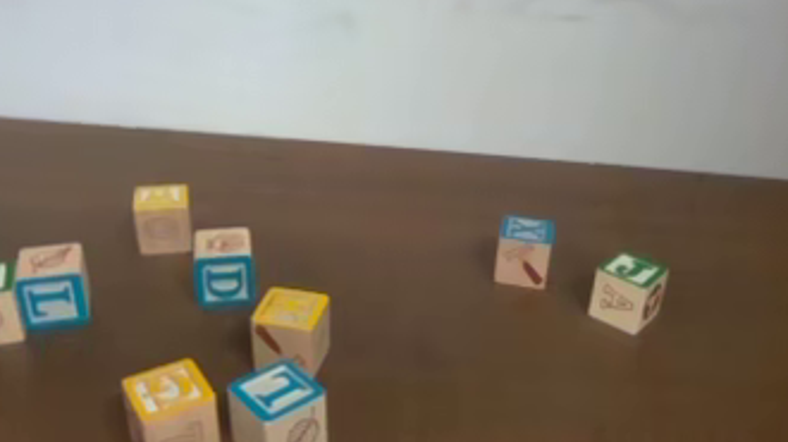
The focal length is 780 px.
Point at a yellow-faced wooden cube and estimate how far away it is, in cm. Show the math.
Position in the image: (168, 393)
Edges: (130, 431), (213, 403)
Apparent size = sqrt((213 - 130)^2 + (431 - 403)^2) = 88 px
Physical size ≈ 3.6 cm
Depth = focal length * physical size / apparent size = 780 * 3.6 / 88 = 31.9 cm
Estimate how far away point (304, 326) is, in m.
0.37
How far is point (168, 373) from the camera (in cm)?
32.8
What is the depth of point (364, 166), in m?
0.60
